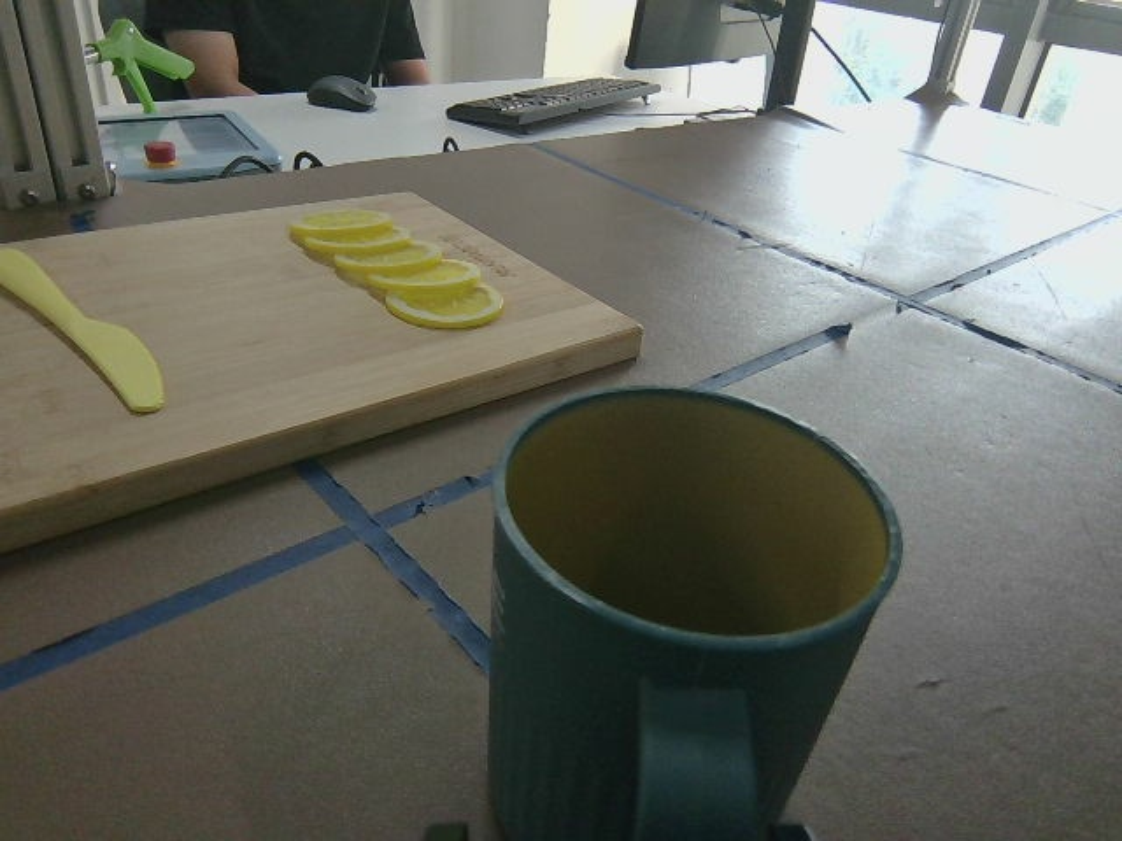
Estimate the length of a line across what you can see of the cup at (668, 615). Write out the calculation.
True size ≈ 7.0 cm
Edges: (493, 611), (868, 621)
Size in pixels = √((868 − 493)² + (621 − 611)²) = 375 px
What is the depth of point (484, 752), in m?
0.218
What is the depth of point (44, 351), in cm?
33.8
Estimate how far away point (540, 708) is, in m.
0.158
